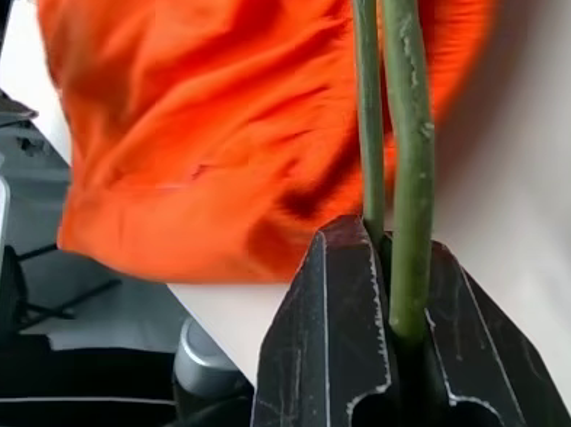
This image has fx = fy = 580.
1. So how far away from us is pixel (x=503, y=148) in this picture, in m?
It's 0.137 m away.
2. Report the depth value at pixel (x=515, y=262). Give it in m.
0.134 m or so.
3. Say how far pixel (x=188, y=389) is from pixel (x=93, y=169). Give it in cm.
Best guess: 24.2 cm.
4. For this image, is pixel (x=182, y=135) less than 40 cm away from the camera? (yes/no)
yes
